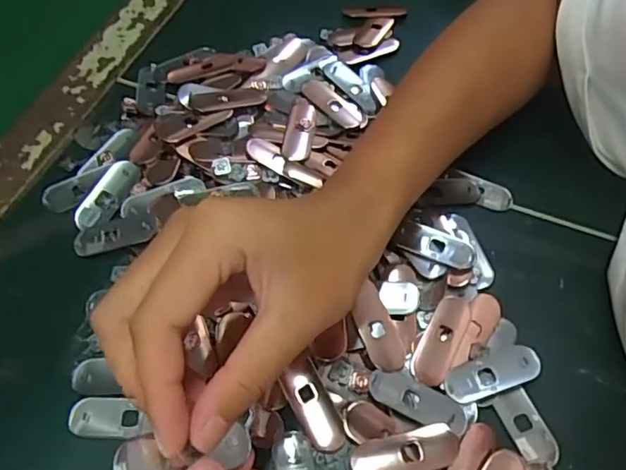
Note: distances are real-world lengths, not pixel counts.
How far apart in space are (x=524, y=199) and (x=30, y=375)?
29.6 centimetres

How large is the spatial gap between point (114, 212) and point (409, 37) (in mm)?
254

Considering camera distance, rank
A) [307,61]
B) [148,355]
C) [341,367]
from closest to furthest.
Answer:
[148,355], [341,367], [307,61]

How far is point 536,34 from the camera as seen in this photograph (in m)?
0.31

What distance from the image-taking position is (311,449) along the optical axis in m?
0.26

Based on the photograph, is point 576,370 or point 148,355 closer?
point 148,355

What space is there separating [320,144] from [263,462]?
0.19 metres

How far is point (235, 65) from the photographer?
0.38 metres

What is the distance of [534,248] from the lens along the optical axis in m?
0.33

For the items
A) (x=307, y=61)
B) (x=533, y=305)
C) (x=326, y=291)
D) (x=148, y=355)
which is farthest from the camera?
(x=307, y=61)

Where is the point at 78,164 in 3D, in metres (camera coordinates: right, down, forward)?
(-0.147, -0.044, 0.344)

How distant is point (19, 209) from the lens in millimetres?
329

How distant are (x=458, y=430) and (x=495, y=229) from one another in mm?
125

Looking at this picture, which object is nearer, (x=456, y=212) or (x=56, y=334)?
(x=56, y=334)

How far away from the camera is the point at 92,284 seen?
302 mm

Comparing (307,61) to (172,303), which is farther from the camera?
(307,61)

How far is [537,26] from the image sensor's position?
1.033ft

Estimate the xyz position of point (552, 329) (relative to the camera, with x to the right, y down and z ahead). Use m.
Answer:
(0.129, 0.051, 0.296)

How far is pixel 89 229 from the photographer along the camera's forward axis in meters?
0.32

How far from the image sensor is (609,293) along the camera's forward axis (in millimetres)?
299

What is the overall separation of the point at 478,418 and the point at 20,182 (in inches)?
11.74

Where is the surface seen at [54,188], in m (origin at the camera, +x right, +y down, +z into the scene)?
(-0.156, -0.028, 0.332)

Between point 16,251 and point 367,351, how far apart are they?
0.20 meters
